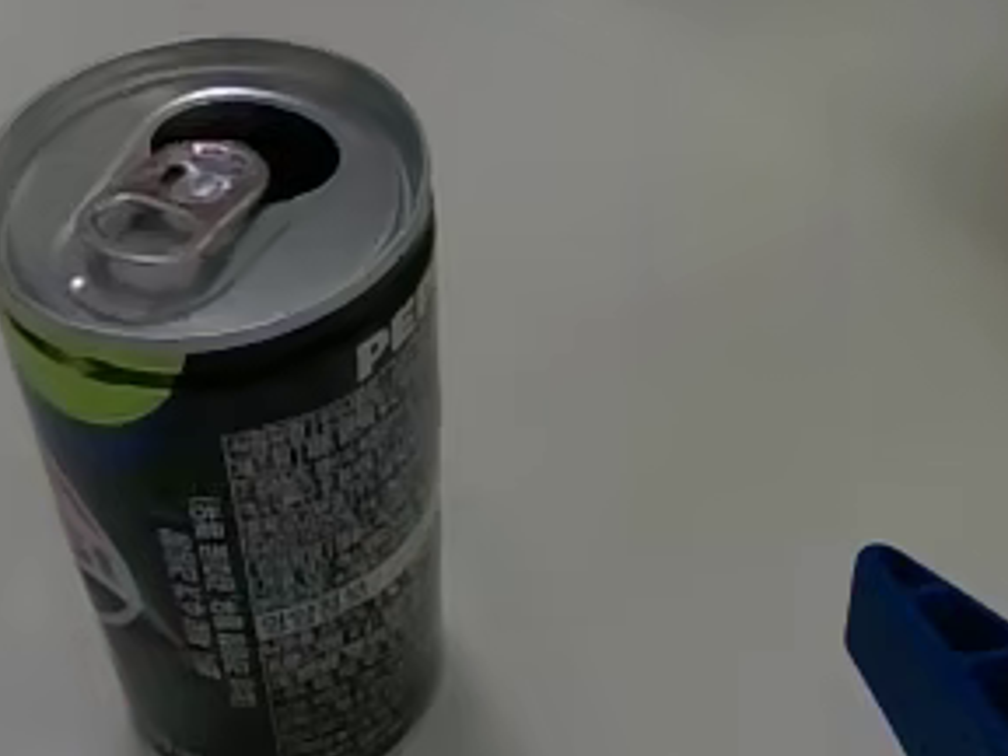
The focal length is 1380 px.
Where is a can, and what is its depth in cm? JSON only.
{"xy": [225, 456], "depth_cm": 15.1}
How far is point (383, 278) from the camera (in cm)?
14.8
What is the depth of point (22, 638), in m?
0.223
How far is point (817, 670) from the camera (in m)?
0.215
